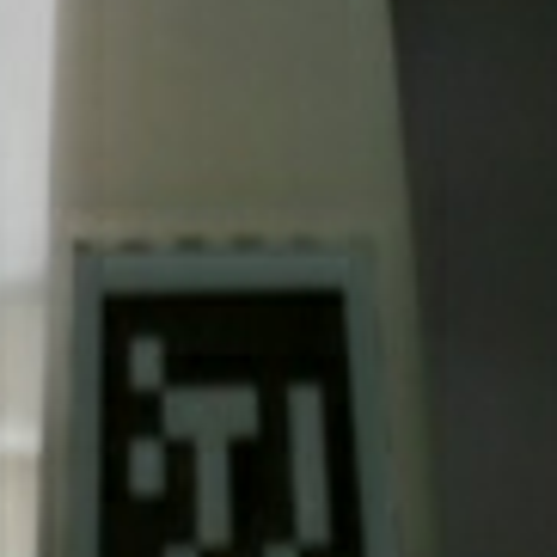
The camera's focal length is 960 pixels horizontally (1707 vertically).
How far away from the viewer does the spot at (425, 149) sit (millimetres)?
229 mm

How far away from the viewer does the spot at (553, 217) sit (millimetres)?
244 mm

How far away from the viewer does the spot at (517, 3) sit (millimetres)?
218 mm

How far away from the viewer does the spot at (443, 394) sit (millimetres)?
261 mm

How far away from the viewer does the spot at (419, 162) sit (millimetres)?
230 mm

How far away from the viewer does the spot at (480, 394) sit (millimetres)?
263 mm

In three-dimensional space, how far apart are the spot at (517, 3) and the spot at (523, 113) (millimetres)?
18 mm

At what distance from the camera does the spot at (523, 113) appear (millimetres)?
230 mm

